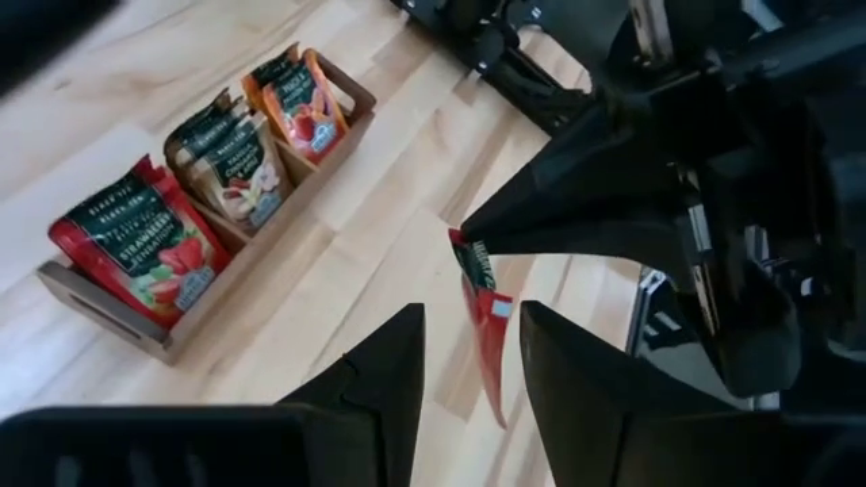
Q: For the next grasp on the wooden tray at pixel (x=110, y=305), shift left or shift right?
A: left
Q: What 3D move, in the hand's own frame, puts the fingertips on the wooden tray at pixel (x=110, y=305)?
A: left: 178 mm / down: 49 mm / forward: 103 mm
